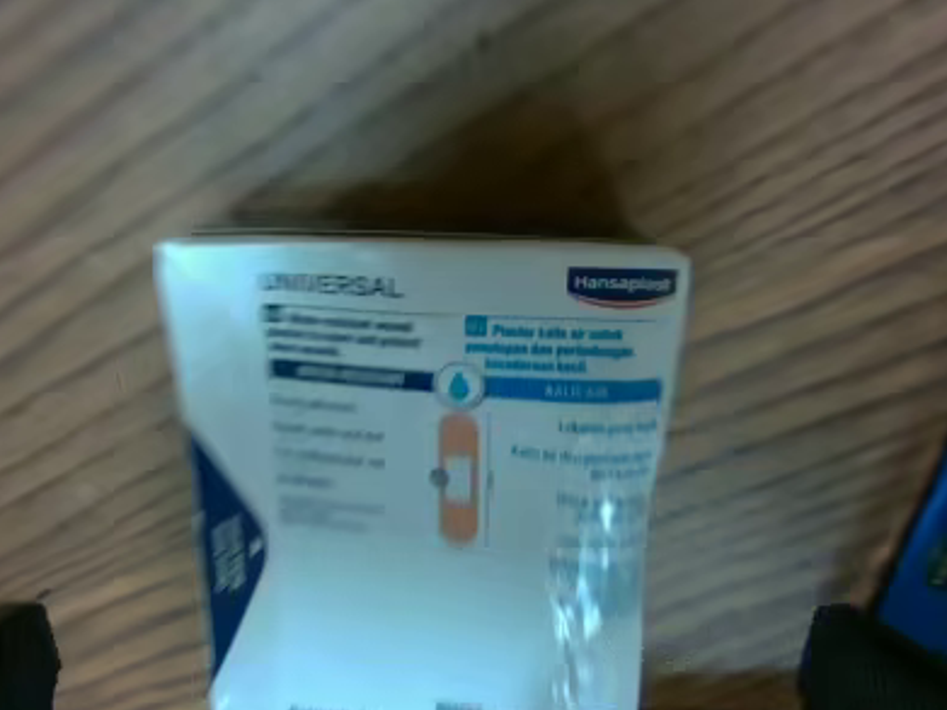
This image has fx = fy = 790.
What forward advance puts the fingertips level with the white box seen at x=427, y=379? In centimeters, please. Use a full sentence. The forward distance from the fingertips along the approach axis to the white box seen at x=427, y=379 is 3.9 cm.
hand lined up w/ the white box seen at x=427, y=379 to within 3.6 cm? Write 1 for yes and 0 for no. 1
